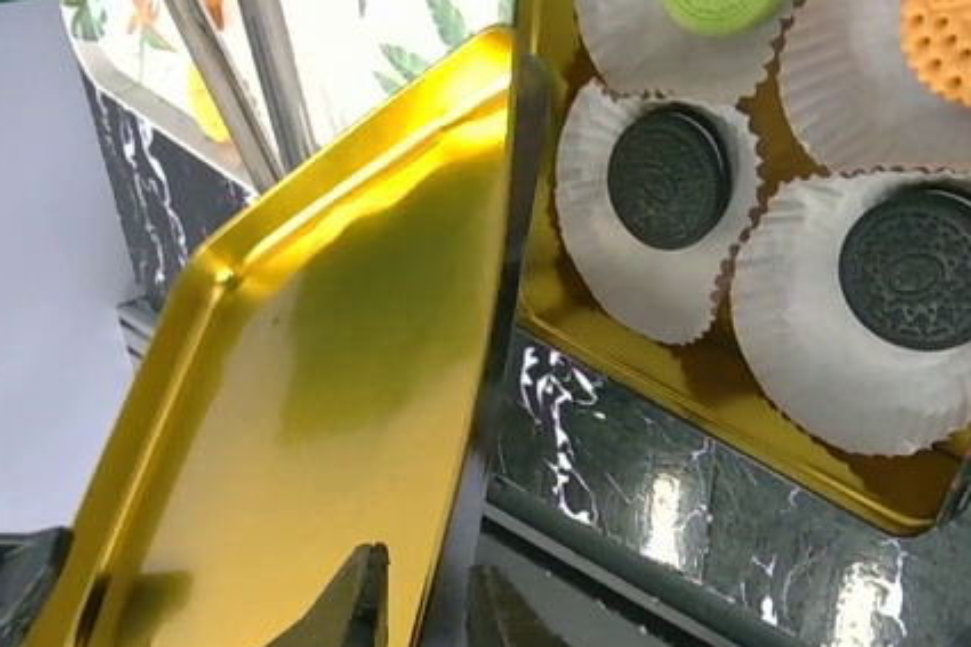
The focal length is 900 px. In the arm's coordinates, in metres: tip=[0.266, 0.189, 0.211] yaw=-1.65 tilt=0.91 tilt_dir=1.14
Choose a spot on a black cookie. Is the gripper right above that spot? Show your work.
Black cookie: pixel (931, 259)
Where the gripper would land: (931, 278)
Offset right in the image ~ -0.002 m
Offset up in the image ~ 0.005 m
Image right, in the arm's axes = (cos(yaw), sin(yaw)) = (cos(-1.65), sin(-1.65)) = (-0.079, -0.997)
Image up, in the arm's axes = (-sin(yaw), cos(yaw)) = (0.997, -0.079)
Move = offset right * image right + offset up * image up = -0.002 * (-0.079, -0.997) + 0.005 * (0.997, -0.079) = (0.005, 0.002) m
Goal = tip + move = (0.266, 0.189) + (0.005, 0.002) = (0.271, 0.191) m
Length of the move = sqrt(0.005**2 + 0.002**2) = 0.005 m
Lined up (within 0.02 m)? 0.005 < 0.02, so yes
